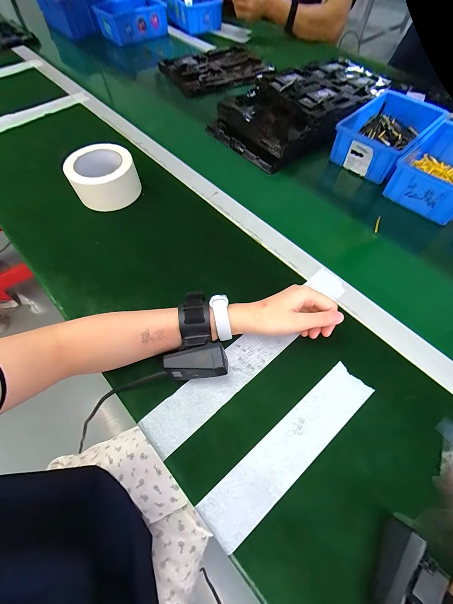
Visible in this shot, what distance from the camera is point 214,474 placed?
0.237m

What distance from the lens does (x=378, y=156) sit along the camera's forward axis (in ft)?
1.571

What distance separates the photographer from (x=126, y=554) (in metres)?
0.289

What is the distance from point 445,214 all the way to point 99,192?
0.595 metres

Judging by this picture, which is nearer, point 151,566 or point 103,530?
point 103,530

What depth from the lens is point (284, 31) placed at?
3.278 feet

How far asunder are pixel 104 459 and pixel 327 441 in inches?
14.29

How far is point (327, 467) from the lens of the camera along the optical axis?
0.238m

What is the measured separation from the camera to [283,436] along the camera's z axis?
0.256 meters

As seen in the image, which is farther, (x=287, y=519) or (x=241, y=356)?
(x=241, y=356)

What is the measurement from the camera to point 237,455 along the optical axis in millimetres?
246

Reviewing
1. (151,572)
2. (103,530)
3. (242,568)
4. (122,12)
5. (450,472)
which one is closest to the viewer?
(242,568)

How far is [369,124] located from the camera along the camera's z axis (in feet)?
1.893

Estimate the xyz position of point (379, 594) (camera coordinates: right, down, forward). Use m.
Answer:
(0.126, 0.243, 0.171)

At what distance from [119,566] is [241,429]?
0.236 metres

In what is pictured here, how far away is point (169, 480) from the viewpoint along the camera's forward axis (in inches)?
13.77

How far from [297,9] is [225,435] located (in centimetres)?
136.7

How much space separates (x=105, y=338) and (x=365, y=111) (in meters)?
0.668

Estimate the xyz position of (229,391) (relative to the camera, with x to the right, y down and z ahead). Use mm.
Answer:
(4, 113, 283)

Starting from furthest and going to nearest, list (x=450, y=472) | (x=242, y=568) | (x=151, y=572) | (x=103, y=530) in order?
(x=151, y=572), (x=103, y=530), (x=450, y=472), (x=242, y=568)

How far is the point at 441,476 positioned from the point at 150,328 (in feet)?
1.157

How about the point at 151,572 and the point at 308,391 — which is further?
the point at 151,572

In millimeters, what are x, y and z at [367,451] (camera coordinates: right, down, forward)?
(156, 168, 245)
